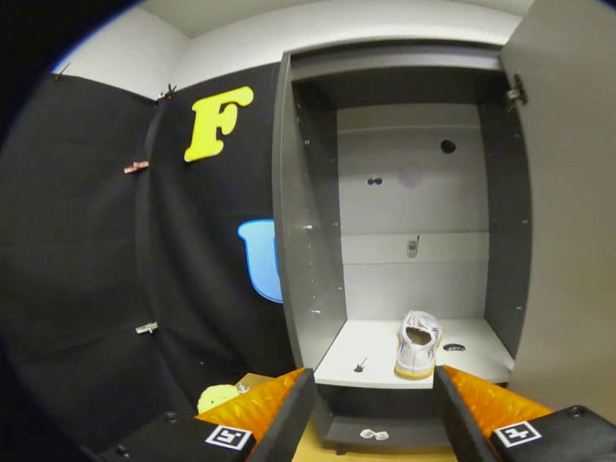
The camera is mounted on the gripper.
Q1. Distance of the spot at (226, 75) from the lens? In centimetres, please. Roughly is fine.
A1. 87

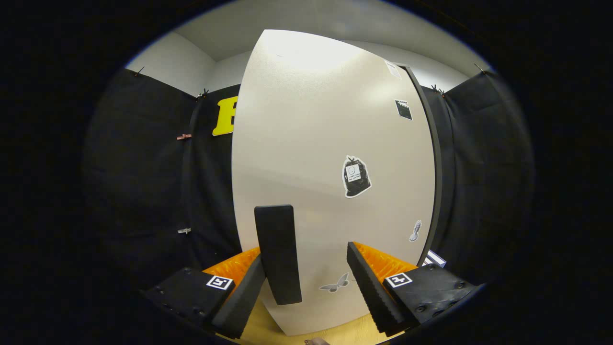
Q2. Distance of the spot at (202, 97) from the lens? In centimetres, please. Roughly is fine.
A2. 83

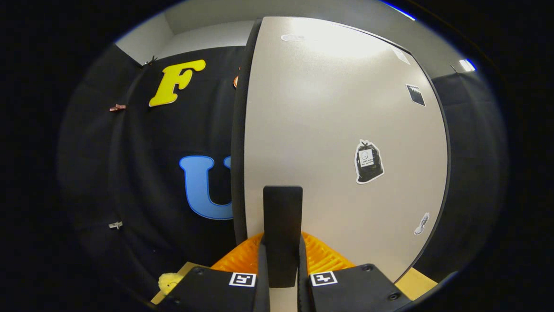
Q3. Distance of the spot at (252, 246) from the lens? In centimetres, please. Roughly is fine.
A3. 11

